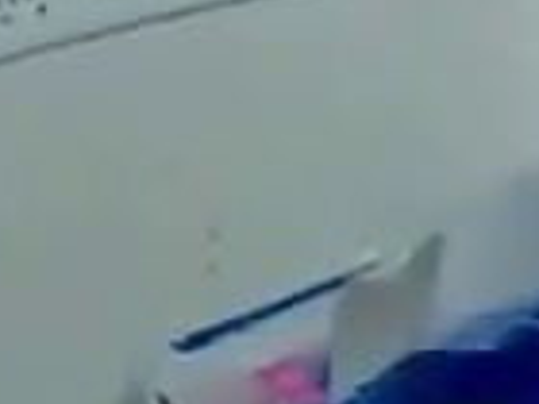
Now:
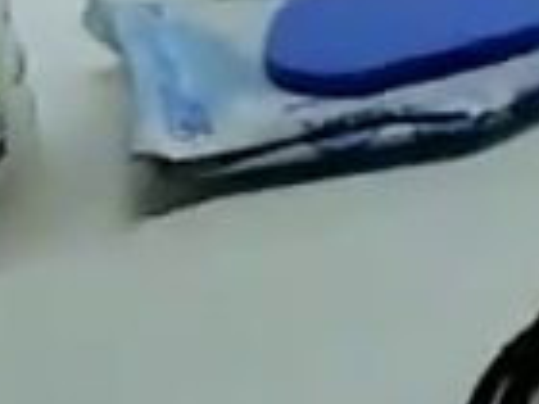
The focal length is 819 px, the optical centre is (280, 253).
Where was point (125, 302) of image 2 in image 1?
out of view
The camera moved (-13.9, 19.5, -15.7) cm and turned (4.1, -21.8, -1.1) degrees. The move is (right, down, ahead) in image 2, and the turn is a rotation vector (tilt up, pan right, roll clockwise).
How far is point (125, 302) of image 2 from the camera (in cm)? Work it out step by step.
In image 1: out of view, so can't triangulate
Estimated depth ~ 20.8 cm
